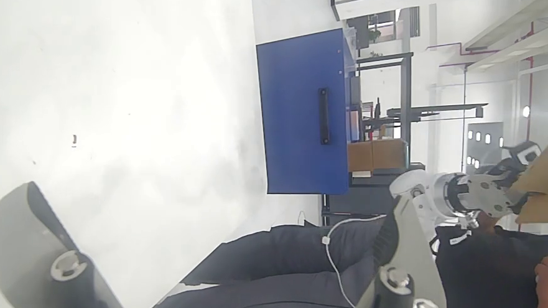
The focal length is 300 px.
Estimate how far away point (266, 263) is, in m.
1.03
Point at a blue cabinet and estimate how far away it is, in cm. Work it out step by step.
Location: (304, 111)
Opposite edges: (304, 36), (316, 194)
Size in the image = √((316 - 304)² + (194 - 36)²) = 158 px
Actual size ≈ 39.1 cm
Depth = focal length × actual size / size in the image = 300 × 39.1 / 158 = 74.2 cm
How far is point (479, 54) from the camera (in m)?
6.08
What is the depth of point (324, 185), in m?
0.77
